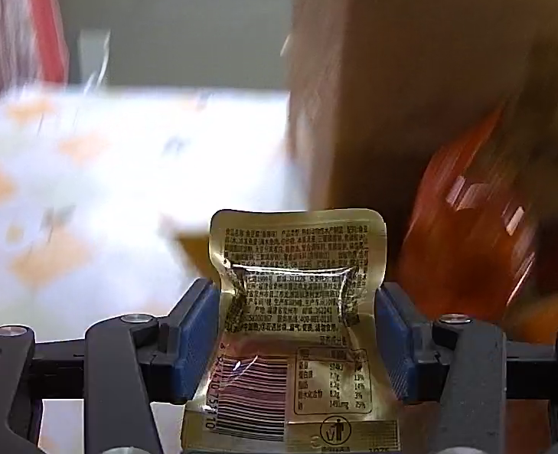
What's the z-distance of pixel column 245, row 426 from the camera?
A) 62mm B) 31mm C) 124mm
C
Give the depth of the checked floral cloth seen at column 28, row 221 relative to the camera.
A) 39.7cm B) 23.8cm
A
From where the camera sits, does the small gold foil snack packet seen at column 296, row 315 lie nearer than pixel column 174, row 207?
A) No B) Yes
B
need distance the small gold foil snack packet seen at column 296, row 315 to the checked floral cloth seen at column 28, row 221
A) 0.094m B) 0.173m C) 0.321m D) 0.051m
C
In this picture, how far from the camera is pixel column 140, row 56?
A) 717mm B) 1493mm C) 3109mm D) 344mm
B
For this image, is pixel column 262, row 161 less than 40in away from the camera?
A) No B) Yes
B
